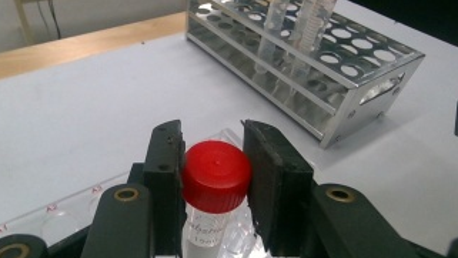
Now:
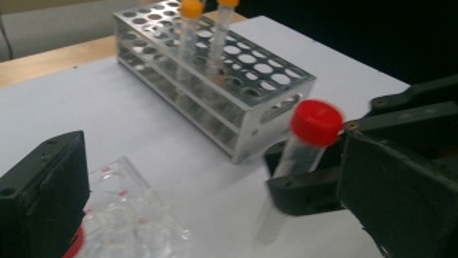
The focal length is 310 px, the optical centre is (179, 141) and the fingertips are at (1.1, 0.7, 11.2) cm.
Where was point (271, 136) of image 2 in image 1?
[365, 119]
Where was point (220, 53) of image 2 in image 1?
[309, 27]
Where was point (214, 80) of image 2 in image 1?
[309, 55]
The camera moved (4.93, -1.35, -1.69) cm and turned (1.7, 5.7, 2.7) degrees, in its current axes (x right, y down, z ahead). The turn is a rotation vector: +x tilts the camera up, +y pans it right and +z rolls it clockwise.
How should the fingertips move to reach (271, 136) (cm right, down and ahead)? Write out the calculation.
Same point in image 1: (365, 119)
Lens distortion: small
Corrected for the turn = (365, 119) rotated by (-1.7, -5.7, -2.7) degrees = (324, 122)
Disparity in x = 324 - 271 = 53 px
Pixels from centre = 324 - 179 = 145 px
Depth = (focal length · move right - pixels from centre · move ahead) / disparity = (310 · 4.93 - 145 · (-1.69)) / 53 = (1528.3 - (-245.05)) / 53 = 1773.35 / 53 = 33.5 cm
Right of the camera = (x - centre x) · depth / focal length = (271 - 179) · 33.5 / 310 = 9.9 cm
Down from the camera = (y - centre y) · depth / focal length = (136 - 141) · 33.5 / 310 = -0.5 cm
From the fingertips = (right, down, depth) - fingertips = (9.9, -0.5, 33.5) - (1.1, 0.7, 11.2) = (8.8, -1.2, 22.3) cm
Between the fingers? no
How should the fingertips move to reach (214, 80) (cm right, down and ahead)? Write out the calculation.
Same point in image 1: (309, 55)
Lens distortion: small
Corrected for the turn = (309, 55) rotated by (-1.7, -5.7, -2.7) degrees = (269, 63)
Disparity in x = 269 - 214 = 55 px
Pixels from centre = 269 - 179 = 90 px
Depth = (focal length · move right - pixels from centre · move ahead) / disparity = (310 · 4.93 - 90 · (-1.69)) / 55 = (1528.3 - (-152.1)) / 55 = 1680.4 / 55 = 30.6 cm
Right of the camera = (x - centre x) · depth / focal length = (214 - 179) · 30.6 / 310 = 3.5 cm
Down from the camera = (y - centre y) · depth / focal length = (80 - 141) · 30.6 / 310 = -6.0 cm
From the fingertips = (right, down, depth) - fingertips = (3.5, -6.0, 30.6) - (1.1, 0.7, 11.2) = (2.4, -6.7, 19.4) cm
Between the fingers? no
